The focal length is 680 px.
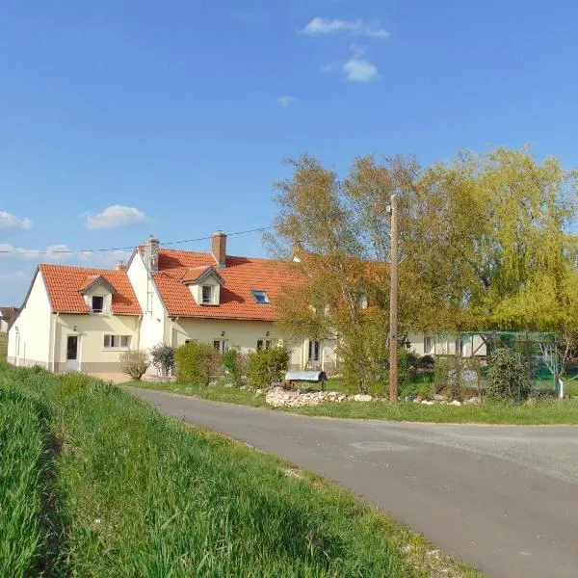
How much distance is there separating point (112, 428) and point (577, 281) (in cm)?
2473

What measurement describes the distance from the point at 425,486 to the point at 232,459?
109 inches

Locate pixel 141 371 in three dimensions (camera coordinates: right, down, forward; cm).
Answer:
(-713, 397, 3272)

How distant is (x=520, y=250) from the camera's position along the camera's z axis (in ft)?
101

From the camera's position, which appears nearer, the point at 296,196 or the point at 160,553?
the point at 160,553

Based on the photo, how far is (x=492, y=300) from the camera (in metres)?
30.9

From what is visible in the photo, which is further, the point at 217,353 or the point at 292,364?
the point at 292,364

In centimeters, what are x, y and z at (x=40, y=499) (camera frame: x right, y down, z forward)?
(-208, 176, 569)

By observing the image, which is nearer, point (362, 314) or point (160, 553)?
point (160, 553)

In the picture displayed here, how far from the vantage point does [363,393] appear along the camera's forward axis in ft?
72.7

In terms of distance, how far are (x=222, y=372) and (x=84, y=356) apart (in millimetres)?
12083

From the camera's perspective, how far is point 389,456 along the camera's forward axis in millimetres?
11945

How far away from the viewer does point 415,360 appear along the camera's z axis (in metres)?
25.2

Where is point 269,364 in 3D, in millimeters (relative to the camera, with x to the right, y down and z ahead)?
(-723, 2767, 24844)

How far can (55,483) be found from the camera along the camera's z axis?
268 inches

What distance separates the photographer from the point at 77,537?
16.4 ft

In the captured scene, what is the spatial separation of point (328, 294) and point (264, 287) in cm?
1669

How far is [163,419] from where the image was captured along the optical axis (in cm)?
1045

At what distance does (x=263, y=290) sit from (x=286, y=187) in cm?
1577

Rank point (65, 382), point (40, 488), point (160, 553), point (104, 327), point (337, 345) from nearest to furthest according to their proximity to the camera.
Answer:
point (160, 553) < point (40, 488) < point (65, 382) < point (337, 345) < point (104, 327)

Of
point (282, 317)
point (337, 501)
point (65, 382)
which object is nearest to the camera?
point (337, 501)

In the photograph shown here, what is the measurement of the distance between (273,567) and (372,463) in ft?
24.8

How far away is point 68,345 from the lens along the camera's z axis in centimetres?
3697
